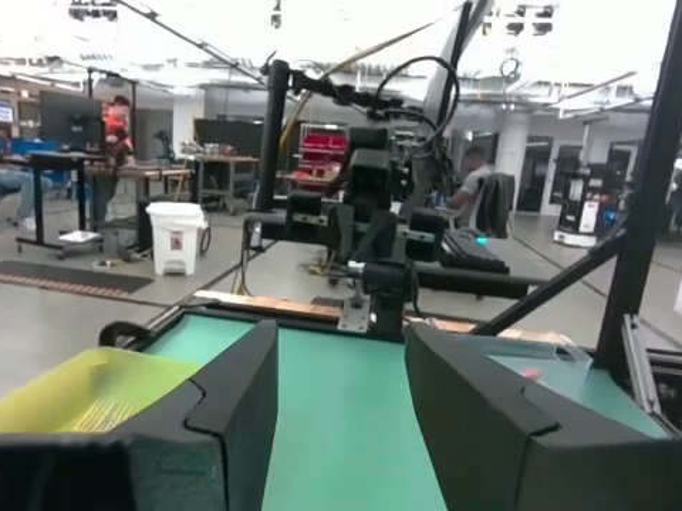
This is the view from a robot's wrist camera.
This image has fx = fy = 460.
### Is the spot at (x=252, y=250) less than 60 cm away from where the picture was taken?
no

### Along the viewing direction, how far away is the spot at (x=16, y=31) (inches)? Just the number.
202.7

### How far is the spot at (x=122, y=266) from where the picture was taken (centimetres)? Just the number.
407.6

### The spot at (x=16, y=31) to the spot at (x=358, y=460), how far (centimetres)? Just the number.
672.9

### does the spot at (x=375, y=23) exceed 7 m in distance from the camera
no

